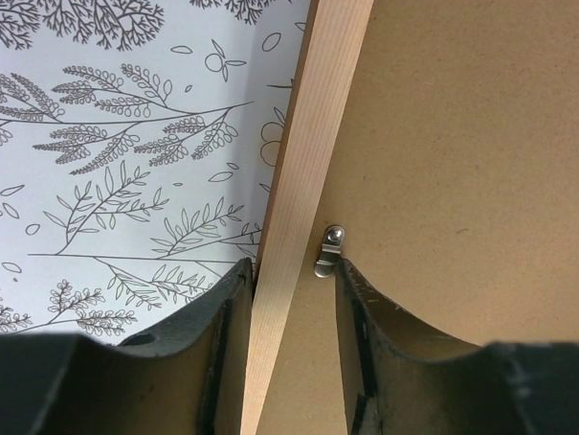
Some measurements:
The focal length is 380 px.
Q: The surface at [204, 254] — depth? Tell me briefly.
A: Maybe 0.155m.
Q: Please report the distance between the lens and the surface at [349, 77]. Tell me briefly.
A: Its depth is about 0.110m.
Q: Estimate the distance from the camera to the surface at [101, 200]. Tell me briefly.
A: The camera is 0.142m from the surface at [101, 200].
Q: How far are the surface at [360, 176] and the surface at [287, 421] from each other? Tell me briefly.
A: ~0.132m
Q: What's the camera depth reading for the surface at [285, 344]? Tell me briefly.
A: Its depth is about 0.165m.
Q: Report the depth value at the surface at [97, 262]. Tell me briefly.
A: I'd estimate 0.153m.
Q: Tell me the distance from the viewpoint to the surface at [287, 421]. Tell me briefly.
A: 0.188m from the camera.
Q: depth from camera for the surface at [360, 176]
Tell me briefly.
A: Estimated at 0.135m.
